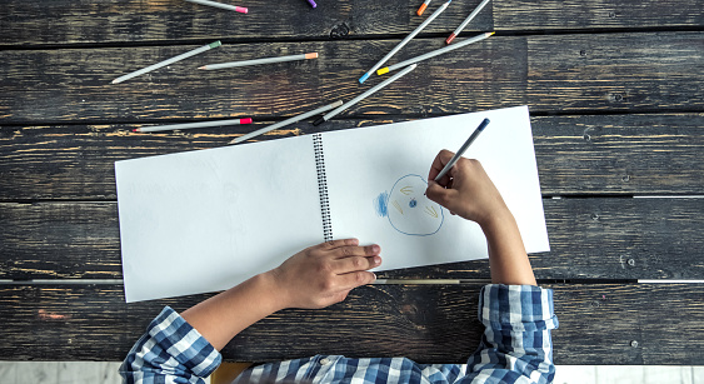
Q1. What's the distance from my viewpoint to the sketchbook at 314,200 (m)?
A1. 0.917 m

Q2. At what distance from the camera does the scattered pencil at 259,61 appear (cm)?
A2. 93.7 cm

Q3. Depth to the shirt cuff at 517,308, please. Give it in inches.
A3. 33.2 in

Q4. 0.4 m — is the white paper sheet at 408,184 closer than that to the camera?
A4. Nope

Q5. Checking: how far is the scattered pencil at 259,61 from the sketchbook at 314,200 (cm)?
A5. 21.9 cm

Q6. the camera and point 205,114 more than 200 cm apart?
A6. Nope

